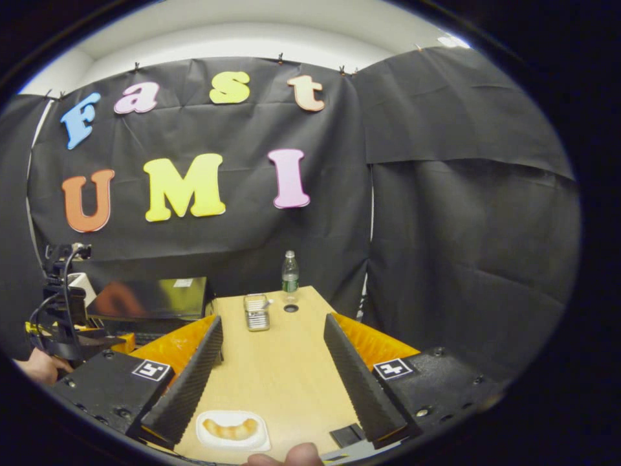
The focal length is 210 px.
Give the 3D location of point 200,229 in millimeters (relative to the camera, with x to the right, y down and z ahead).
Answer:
(-445, -19, 757)

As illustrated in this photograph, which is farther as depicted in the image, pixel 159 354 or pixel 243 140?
pixel 243 140

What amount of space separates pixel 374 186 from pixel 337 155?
0.269 metres

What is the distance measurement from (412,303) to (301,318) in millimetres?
579

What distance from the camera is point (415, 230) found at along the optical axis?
84.5cm

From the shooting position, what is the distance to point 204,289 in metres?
0.454

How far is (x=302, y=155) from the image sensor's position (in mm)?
906

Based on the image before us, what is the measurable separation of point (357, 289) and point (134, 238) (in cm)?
120.7

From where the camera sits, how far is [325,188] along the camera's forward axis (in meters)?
1.004

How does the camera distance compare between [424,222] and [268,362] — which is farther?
[424,222]

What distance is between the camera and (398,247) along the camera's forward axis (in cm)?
94.4

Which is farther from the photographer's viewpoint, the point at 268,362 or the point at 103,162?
the point at 103,162

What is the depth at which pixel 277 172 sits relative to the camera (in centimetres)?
86.8

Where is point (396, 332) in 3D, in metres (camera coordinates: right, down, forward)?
(0.483, 0.577, 0.916)

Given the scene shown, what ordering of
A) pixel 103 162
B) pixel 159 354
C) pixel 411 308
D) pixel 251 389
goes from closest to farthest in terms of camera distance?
pixel 159 354 < pixel 251 389 < pixel 103 162 < pixel 411 308

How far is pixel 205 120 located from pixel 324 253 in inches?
36.06

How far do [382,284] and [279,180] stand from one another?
0.796 m

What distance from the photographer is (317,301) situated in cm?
69.8

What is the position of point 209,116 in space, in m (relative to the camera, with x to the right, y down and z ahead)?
(-0.411, -0.592, 0.697)

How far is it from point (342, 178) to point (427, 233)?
20.54 inches

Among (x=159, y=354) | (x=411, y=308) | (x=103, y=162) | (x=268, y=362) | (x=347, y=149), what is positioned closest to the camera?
(x=159, y=354)

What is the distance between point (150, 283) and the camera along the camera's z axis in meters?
0.429

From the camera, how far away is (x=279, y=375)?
359 millimetres
